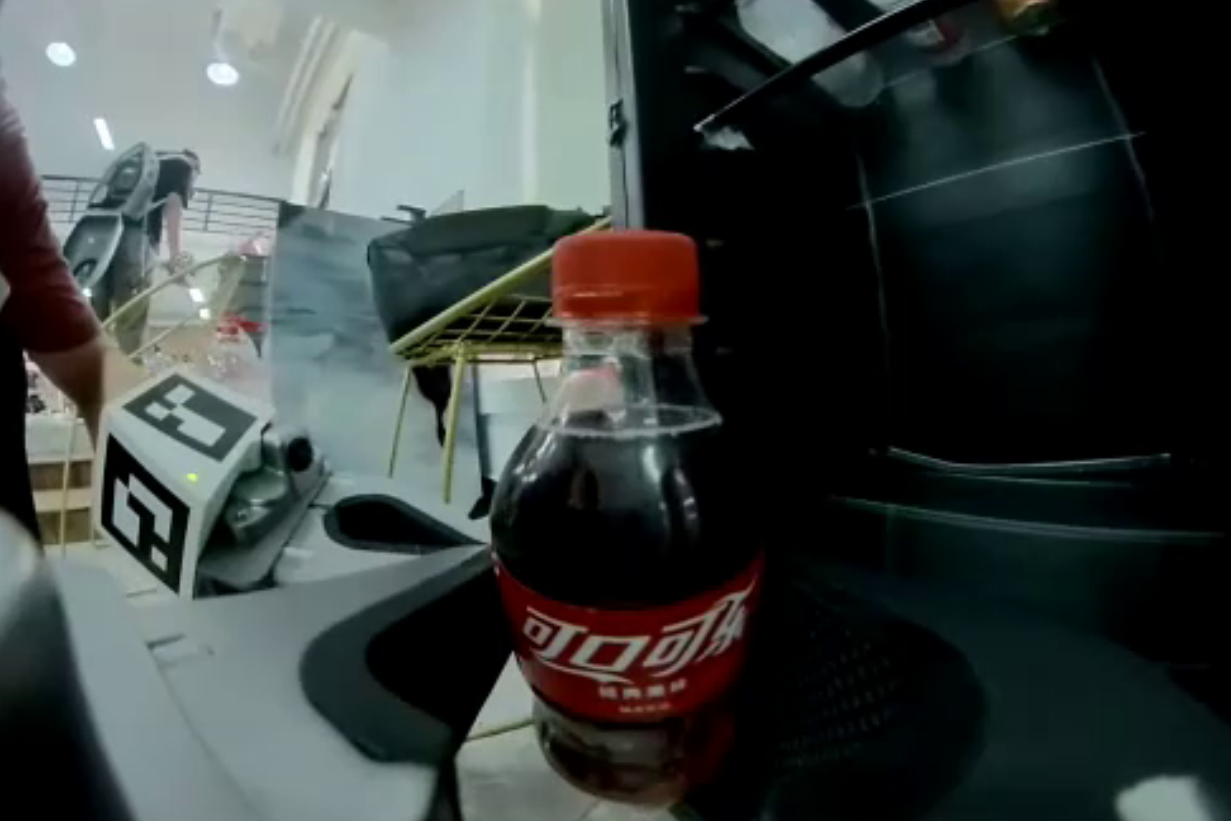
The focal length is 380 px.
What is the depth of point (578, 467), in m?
0.065
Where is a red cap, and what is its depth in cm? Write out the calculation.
Position in the image: (619, 277)
Edges: (553, 277), (697, 277)
Span in pixels = 697 - 553 = 144 px
Real span ≈ 2.8 cm
Depth = focal length × real span / span in pixels = 380 × 2.8 / 144 = 7.4 cm
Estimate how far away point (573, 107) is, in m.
1.160
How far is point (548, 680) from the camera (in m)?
0.070
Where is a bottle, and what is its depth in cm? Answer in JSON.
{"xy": [624, 510], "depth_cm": 6.2}
